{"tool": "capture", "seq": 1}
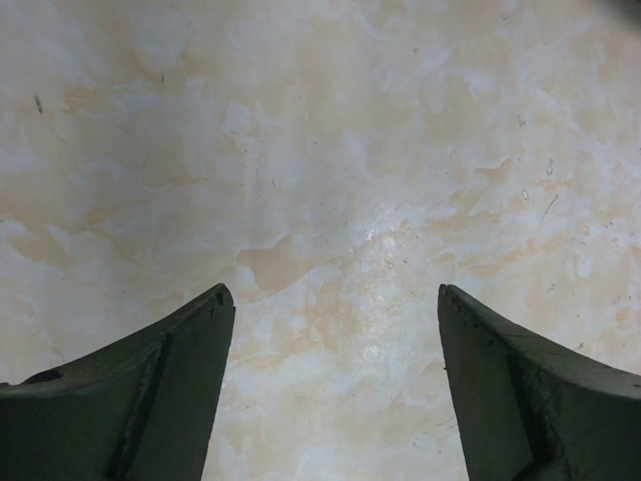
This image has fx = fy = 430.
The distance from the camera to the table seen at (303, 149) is 0.234 m.
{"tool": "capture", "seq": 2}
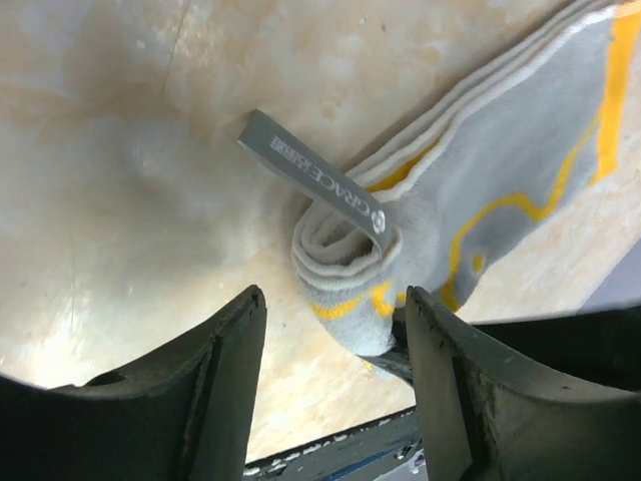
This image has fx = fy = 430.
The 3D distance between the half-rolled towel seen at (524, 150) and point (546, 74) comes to 0.039 m.
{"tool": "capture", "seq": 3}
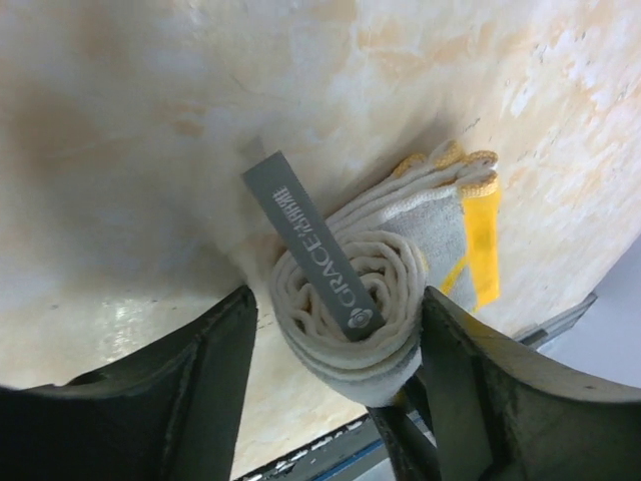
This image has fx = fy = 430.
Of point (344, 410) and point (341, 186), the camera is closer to point (341, 186).
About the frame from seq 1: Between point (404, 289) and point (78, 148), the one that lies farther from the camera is point (404, 289).
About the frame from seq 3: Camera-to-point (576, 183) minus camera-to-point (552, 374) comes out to 0.217 m.
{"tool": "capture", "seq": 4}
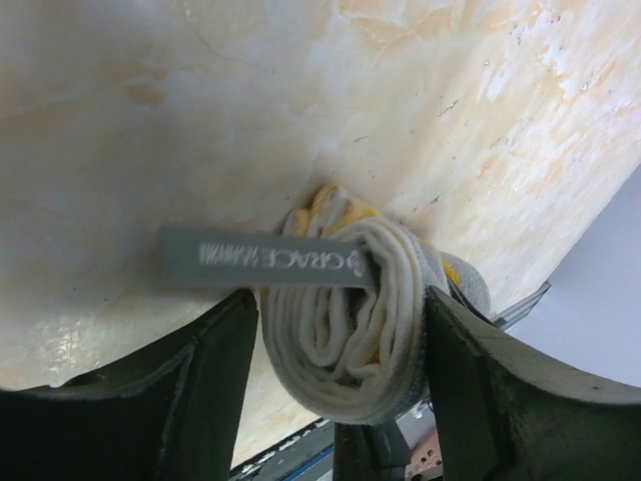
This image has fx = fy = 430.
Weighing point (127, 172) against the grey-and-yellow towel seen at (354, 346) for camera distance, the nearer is point (127, 172).
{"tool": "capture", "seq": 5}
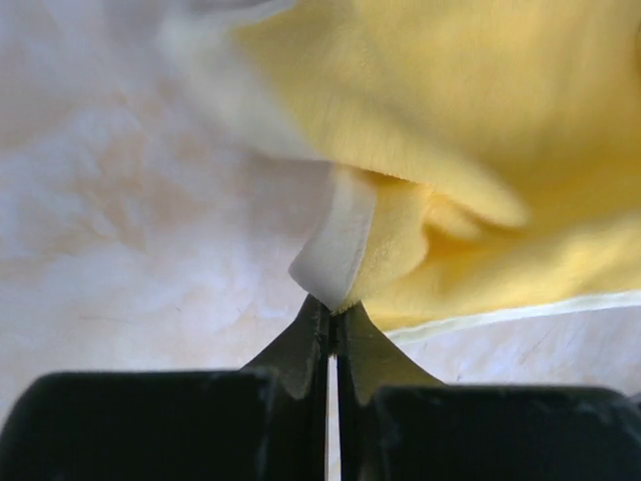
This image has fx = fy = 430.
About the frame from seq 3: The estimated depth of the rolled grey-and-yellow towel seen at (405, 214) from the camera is 0.151 m.
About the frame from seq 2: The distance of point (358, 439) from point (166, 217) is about 0.316 m.
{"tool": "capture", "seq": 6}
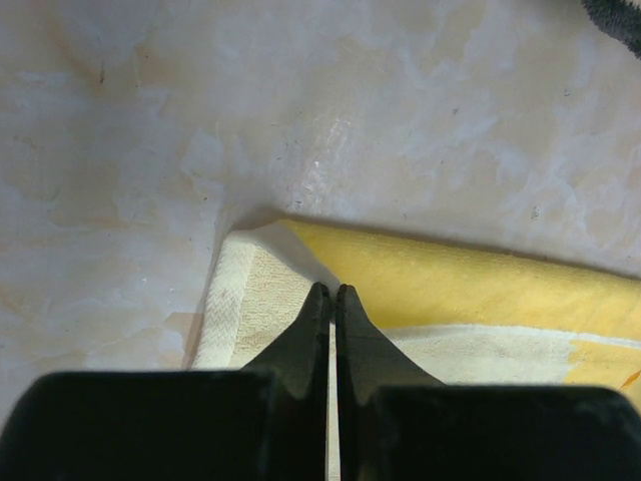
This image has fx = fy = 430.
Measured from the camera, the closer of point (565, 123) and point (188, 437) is point (188, 437).
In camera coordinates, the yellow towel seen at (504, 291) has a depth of 0.241 m.
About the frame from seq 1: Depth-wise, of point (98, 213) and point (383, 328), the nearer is point (98, 213).
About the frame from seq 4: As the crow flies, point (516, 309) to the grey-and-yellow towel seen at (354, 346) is 0.614 m.
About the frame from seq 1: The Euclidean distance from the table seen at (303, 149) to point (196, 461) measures 0.163 m.
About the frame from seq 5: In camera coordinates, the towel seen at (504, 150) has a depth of 0.195 m.
